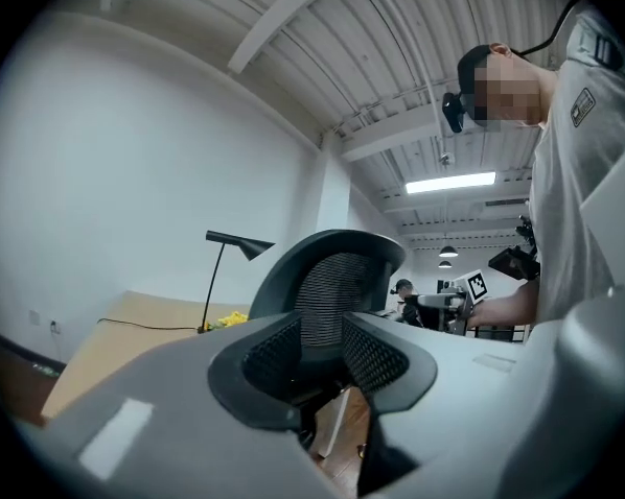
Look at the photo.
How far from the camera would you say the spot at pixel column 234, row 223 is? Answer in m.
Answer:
In camera coordinates, the spot at pixel column 234, row 223 has a depth of 1.169 m.
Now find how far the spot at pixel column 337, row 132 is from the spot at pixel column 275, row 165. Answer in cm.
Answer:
In the real scene, the spot at pixel column 275, row 165 and the spot at pixel column 337, row 132 are separated by 107.6 cm, point to point.
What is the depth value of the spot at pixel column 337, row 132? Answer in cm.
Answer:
The z-distance from the camera to the spot at pixel column 337, row 132 is 175.5 cm.
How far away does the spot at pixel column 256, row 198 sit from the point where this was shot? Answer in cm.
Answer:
Relative to the camera, the spot at pixel column 256, row 198 sits at a depth of 128.8 cm.
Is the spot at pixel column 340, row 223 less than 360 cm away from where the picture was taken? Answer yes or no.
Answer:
yes
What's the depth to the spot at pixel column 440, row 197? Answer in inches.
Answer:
The camera sees the spot at pixel column 440, row 197 at a depth of 93.6 in.
